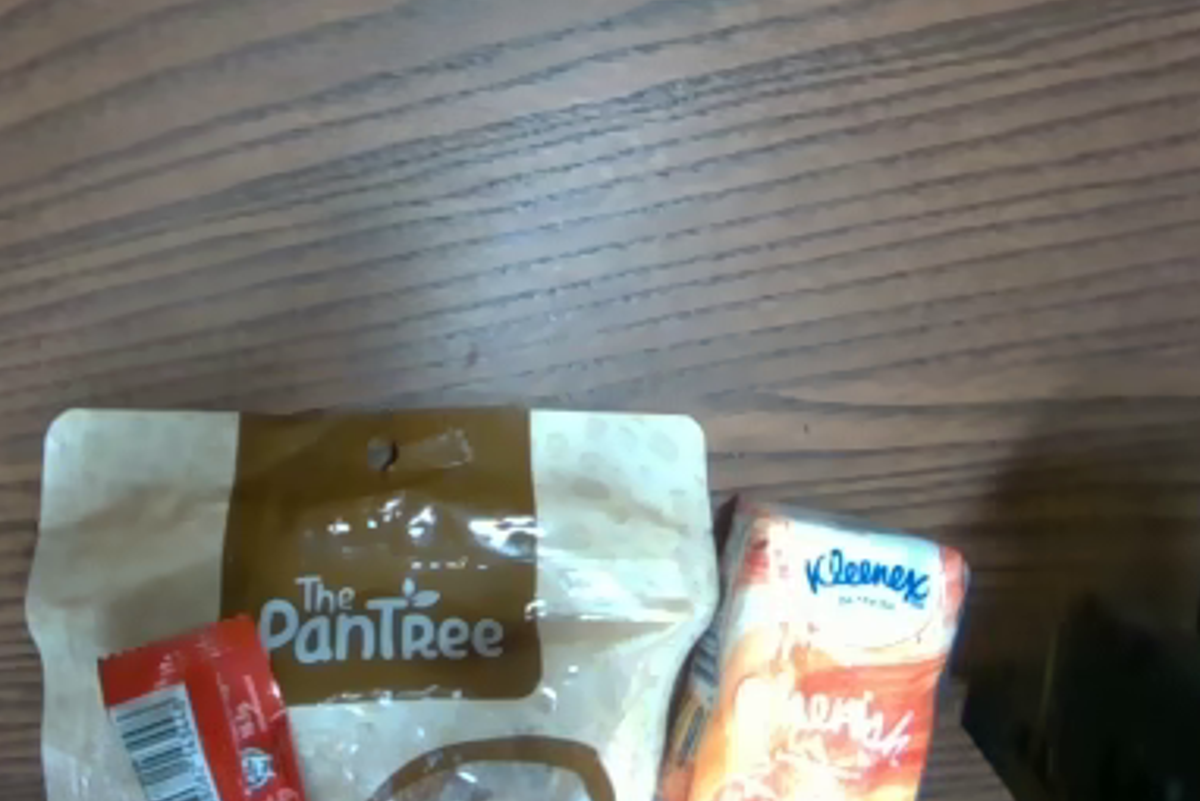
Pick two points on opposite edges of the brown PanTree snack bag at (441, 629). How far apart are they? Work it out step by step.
Physical span ≈ 14.9 cm
Endpoints: (29, 629), (702, 629)
Span in pixels = 702 - 29 = 673 px
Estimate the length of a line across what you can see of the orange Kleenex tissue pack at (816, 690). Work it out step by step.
Physical span ≈ 5.1 cm
Endpoints: (715, 667), (935, 718)
Span in pixels = √((935 - 715)² + (718 - 667)²) = 226 px
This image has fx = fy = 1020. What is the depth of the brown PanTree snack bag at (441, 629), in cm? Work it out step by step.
Depth = focal length × physical span / span in pixels = 1020 × 14.9 / 673 = 22.6 cm
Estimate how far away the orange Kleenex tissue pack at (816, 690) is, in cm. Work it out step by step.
Depth = focal length × physical span / span in pixels = 1020 × 5.1 / 226 = 23.0 cm
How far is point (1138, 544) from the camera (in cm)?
26.3
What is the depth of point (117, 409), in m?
0.238
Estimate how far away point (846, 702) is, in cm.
22.3
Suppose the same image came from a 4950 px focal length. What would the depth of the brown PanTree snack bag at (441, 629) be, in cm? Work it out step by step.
Depth = focal length × physical span / span in pixels = 4950 × 14.9 / 673 = 109.6 cm
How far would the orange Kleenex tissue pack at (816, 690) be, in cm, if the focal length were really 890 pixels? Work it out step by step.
Depth = focal length × physical span / span in pixels = 890 × 5.1 / 226 = 20.1 cm
